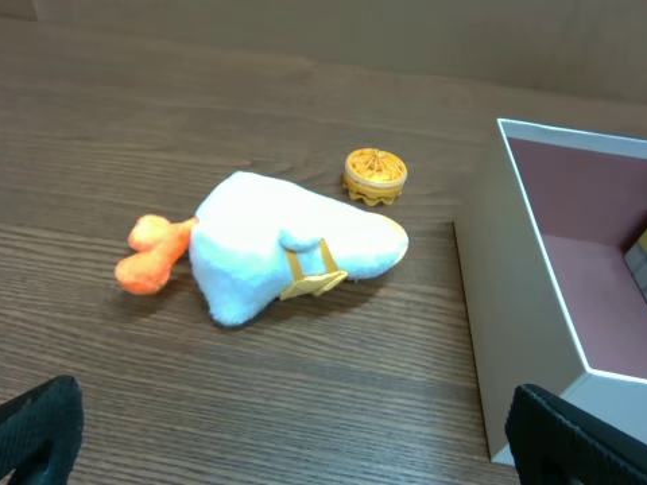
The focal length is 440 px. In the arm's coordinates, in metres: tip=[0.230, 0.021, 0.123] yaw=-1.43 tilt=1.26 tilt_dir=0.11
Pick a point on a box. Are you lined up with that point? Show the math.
Box: at (570, 189)
Spot straight below the gripper: below the image
Gap right in the image ≈ 0.214 m
Gap up in the image ≈ 0.223 m
Image right, in the arm's axes = (cos(yaw), sin(yaw)) = (cos(-1.43), sin(-1.43)) = (0.140, -0.990)
Image up, in the arm's axes = (-sin(yaw), cos(yaw)) = (0.990, 0.140)
Move = gap right × image right + gap up × image up = 0.214 × (0.140, -0.990) + 0.223 × (0.990, 0.140) = (0.251, -0.181) m
New position = tip + move = (0.230, 0.021) + (0.251, -0.181) = (0.481, -0.160) m
Distance to move = √(0.251² + (-0.181)²) = 0.309 m
Lined up (within 0.02 m)? 0.309 ≥ 0.02, so no
